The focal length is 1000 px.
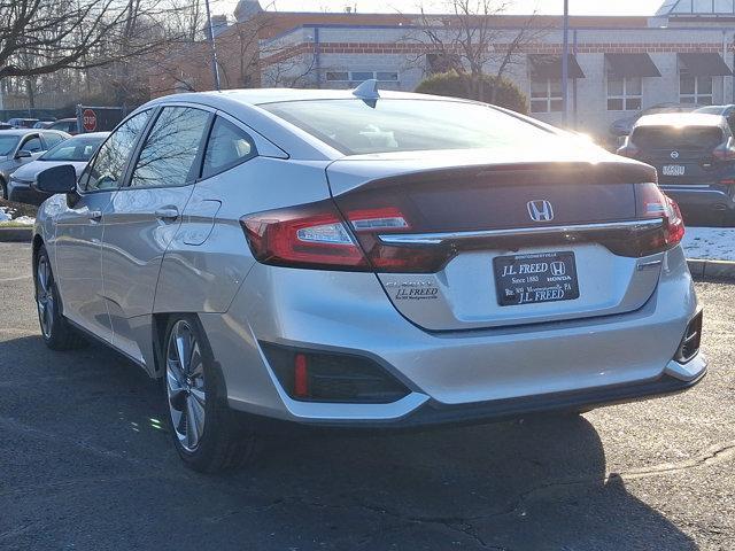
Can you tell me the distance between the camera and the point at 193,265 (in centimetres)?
408

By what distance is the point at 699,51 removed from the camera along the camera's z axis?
149 ft

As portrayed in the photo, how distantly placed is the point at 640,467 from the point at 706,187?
9.08 m

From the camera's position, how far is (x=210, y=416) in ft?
13.2

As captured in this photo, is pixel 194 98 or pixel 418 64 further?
pixel 418 64

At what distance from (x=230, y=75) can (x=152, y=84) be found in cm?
527

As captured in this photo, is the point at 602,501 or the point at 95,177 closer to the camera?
the point at 602,501

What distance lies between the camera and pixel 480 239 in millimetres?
3533

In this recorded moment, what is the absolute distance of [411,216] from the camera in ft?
11.5

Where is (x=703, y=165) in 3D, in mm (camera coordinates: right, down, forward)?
(4247, -1387, 12672)

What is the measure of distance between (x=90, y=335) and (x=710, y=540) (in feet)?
11.8

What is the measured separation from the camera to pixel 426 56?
40844 mm

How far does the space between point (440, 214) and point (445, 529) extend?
116 cm

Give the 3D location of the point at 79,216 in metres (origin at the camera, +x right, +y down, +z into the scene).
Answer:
(-1.63, -0.33, 5.67)

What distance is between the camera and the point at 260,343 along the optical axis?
11.8 feet

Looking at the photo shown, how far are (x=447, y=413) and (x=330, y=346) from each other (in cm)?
48

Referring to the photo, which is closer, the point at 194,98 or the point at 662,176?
the point at 194,98

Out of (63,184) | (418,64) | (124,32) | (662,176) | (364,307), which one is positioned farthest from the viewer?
(418,64)

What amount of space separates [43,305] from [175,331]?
282 cm

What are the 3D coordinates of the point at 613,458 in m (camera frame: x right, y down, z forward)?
(1.09, 0.81, 4.43)

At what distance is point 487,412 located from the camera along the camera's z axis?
354cm

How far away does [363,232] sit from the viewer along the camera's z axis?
347 centimetres

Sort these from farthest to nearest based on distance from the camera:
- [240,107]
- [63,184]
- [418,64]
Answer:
[418,64] → [63,184] → [240,107]
